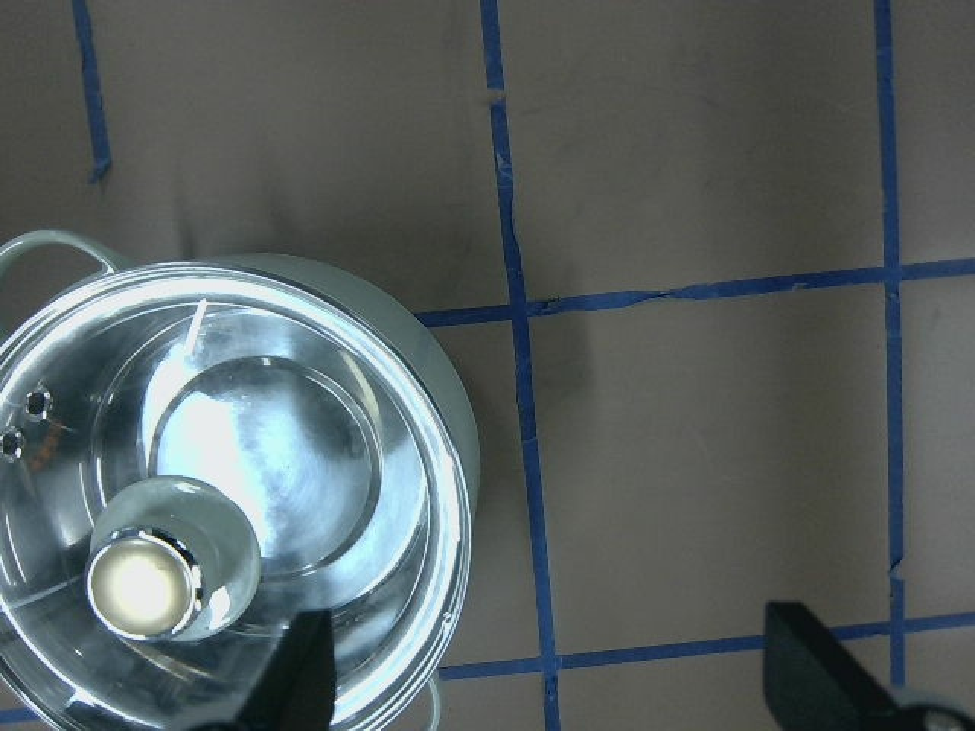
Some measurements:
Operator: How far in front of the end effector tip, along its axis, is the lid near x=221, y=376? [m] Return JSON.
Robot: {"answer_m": 0.249}
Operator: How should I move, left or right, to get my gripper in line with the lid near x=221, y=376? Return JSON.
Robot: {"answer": "left"}
